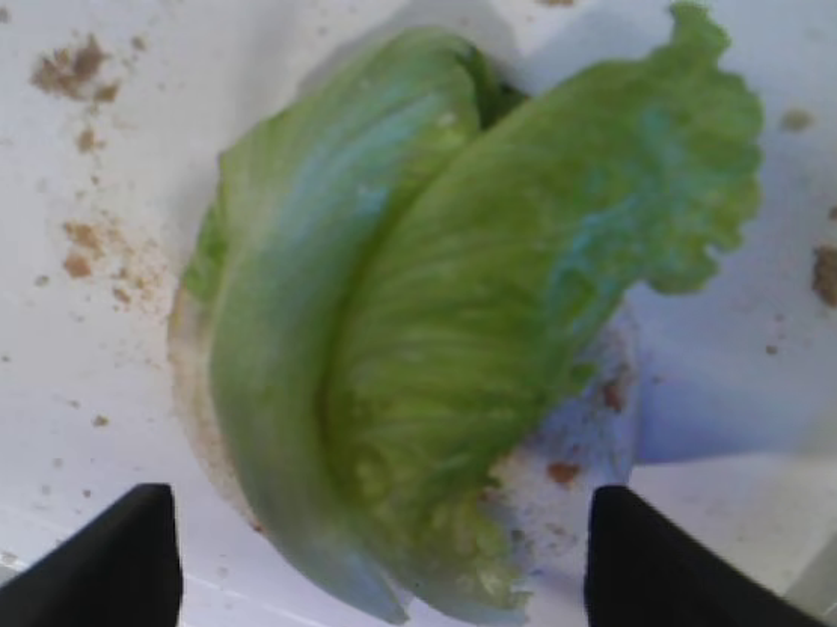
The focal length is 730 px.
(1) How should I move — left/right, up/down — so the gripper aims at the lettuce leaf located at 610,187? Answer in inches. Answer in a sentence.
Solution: In the plane at right angles to the fingers, the tool must move to align with the lettuce leaf located at 610,187 by 1.1 inches to the right and 2.3 inches up.
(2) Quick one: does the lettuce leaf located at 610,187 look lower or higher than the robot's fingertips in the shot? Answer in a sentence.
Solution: The lettuce leaf located at 610,187 is higher in the shot.
